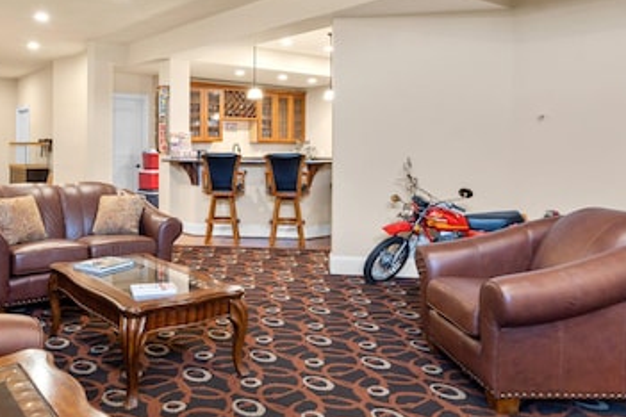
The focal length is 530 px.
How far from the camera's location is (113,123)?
8.09 meters

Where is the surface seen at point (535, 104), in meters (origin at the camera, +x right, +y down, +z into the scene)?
(1.93, -0.96, 5.09)

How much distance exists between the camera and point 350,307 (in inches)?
171

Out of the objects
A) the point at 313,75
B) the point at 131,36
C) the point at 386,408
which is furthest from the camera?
the point at 313,75

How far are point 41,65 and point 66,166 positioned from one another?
2.53m

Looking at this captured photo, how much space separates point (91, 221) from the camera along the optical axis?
4.42 m

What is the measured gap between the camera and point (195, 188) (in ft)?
23.1

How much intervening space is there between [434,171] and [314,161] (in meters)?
1.79

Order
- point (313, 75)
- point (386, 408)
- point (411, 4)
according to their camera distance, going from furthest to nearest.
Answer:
point (313, 75), point (411, 4), point (386, 408)

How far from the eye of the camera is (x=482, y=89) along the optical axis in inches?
206

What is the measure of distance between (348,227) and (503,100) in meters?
1.84

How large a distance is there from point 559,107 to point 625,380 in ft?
8.96

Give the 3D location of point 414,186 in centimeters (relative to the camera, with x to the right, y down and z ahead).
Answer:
(92, -24, 528)

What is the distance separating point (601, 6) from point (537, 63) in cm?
63

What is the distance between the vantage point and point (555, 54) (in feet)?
16.1

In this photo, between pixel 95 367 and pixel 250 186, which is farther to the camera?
pixel 250 186

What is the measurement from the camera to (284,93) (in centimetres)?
1123

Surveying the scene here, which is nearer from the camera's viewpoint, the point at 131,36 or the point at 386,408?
the point at 386,408

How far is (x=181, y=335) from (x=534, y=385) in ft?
6.45

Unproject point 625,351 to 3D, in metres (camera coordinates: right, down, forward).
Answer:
(1.38, 0.63, 2.84)

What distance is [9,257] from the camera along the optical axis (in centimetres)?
354

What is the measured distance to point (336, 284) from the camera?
501 centimetres

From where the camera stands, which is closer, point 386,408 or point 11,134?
point 386,408
